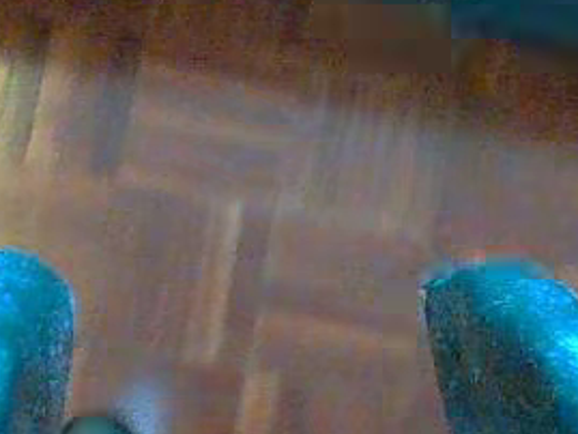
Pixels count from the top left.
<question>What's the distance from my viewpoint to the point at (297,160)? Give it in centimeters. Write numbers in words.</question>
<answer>seventy-one centimetres</answer>
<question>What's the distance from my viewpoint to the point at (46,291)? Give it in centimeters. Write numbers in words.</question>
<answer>nine centimetres</answer>
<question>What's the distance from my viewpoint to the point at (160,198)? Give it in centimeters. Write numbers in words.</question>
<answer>seventy centimetres</answer>
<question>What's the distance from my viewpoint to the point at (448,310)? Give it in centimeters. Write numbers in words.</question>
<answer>ten centimetres</answer>
